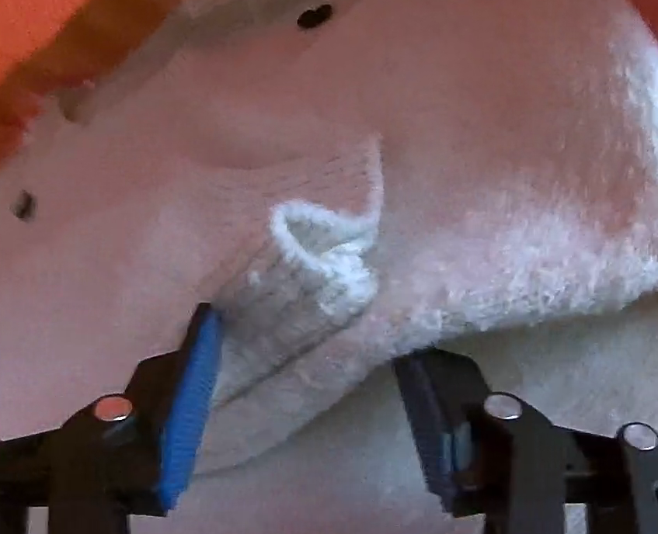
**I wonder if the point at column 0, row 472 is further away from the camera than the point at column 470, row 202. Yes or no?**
No

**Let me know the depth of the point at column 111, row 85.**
About 25.9 centimeters.

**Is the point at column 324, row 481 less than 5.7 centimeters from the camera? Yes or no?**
No

